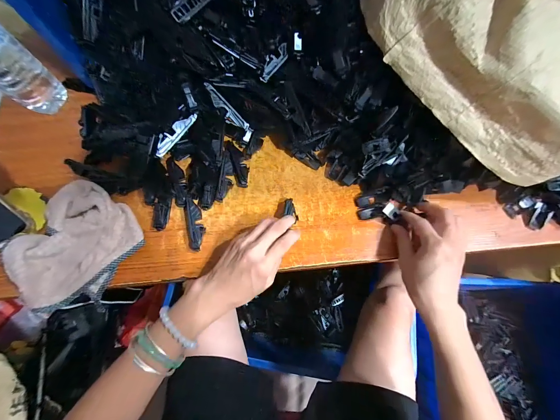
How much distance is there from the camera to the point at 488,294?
826 millimetres

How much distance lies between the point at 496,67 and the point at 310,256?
0.28 meters

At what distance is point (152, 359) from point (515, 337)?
105.3cm

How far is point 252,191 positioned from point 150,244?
0.16 m

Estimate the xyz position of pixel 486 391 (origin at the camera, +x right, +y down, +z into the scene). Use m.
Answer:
(0.220, 0.193, 0.259)

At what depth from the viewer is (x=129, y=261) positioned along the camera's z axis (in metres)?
0.32

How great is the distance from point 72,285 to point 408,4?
522mm

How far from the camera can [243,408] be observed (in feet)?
1.34

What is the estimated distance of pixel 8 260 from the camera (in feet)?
0.91

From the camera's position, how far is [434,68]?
10.78 inches

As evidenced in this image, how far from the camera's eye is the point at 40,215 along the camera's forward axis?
35.9 cm

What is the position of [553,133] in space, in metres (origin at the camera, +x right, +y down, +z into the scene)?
(0.279, -0.078, 0.248)

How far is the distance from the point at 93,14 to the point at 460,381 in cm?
64.5

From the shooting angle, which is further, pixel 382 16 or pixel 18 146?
pixel 18 146

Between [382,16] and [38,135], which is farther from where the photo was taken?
[38,135]

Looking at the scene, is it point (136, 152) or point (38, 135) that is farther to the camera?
point (38, 135)

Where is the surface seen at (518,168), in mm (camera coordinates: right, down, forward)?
(283, -50, 289)

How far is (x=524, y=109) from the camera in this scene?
0.811ft

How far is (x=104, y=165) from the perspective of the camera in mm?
362

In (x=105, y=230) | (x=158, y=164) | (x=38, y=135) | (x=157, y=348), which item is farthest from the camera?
(x=38, y=135)

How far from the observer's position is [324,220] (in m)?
0.35

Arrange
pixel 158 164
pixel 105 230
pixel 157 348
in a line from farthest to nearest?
pixel 158 164 > pixel 105 230 > pixel 157 348

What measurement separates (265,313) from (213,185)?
1.880 ft
